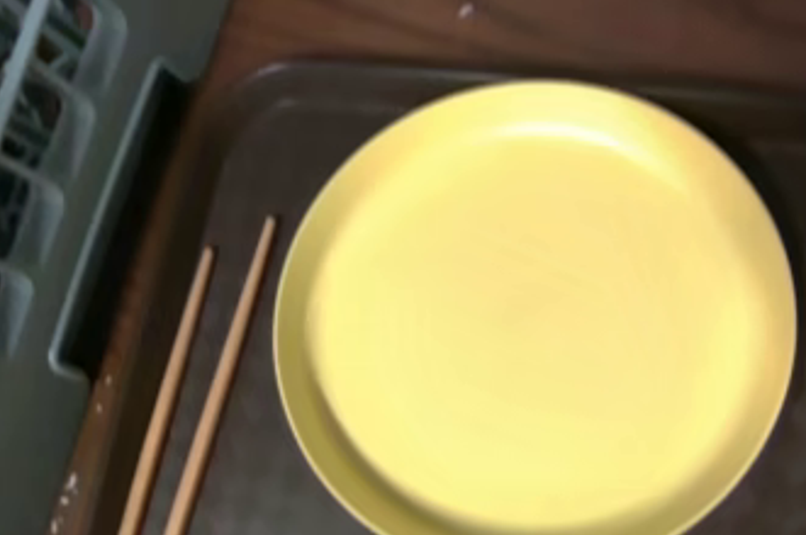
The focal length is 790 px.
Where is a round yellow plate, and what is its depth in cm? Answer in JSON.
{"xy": [536, 297], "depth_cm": 30.6}
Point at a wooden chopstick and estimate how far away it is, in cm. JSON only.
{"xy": [196, 463], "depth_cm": 35.0}
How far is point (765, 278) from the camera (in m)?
0.274
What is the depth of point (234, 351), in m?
0.352
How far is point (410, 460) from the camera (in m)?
0.314
